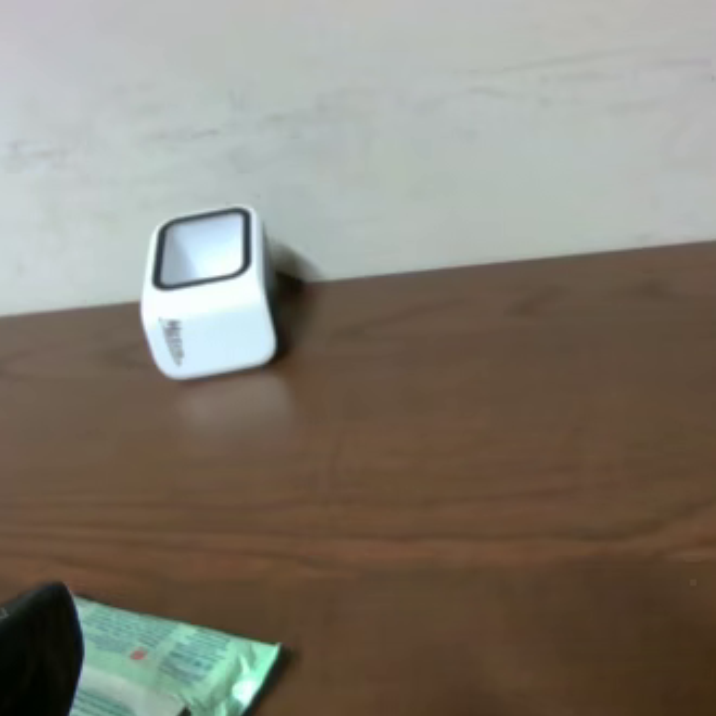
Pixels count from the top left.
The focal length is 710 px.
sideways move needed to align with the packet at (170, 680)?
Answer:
Left 9.6 centimeters.
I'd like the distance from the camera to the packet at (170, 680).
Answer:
About 25.9 centimeters.
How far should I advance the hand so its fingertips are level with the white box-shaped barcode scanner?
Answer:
About 38.2 centimeters.
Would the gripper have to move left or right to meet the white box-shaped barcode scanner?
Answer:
Left.
